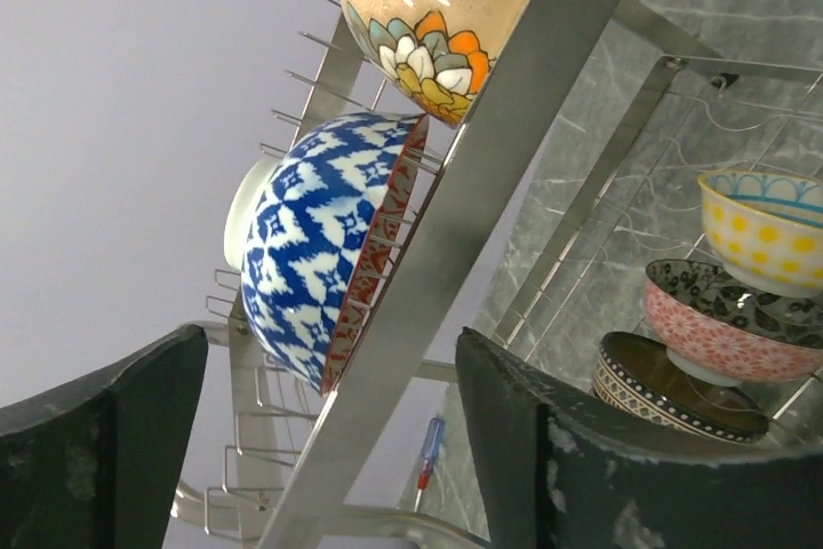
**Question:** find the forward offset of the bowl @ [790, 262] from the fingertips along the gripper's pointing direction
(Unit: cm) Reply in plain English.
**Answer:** The fingertips would draw level with the bowl @ [790, 262] after a forward move of 10.5 cm.

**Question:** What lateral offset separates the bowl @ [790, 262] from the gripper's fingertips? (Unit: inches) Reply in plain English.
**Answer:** Lining my fingers up with the bowl @ [790, 262] takes a sideways move of 10.1 in right.

